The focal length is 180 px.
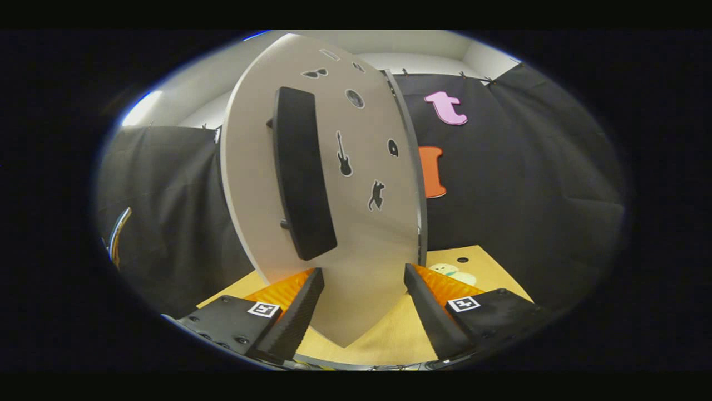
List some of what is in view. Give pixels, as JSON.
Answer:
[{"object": "wooden table", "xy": [400, 334]}, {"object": "round disc", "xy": [354, 98]}, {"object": "cat", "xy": [376, 195]}, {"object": "darker grey edge strip", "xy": [422, 197]}, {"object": "guitar", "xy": [342, 157]}]

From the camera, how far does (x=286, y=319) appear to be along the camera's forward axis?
0.227 ft

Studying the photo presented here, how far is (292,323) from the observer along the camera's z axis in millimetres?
70

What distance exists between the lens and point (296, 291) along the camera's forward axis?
0.105 meters

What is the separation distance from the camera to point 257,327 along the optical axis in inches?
2.07

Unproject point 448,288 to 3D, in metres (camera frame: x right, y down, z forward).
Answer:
(0.058, 0.061, 0.099)

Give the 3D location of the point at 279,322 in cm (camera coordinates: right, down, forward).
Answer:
(-3.9, 6.4, 6.5)

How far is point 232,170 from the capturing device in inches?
3.97

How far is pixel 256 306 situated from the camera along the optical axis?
0.070 metres

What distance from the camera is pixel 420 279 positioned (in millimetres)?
120

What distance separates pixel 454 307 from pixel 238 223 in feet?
0.470

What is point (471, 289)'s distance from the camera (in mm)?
92
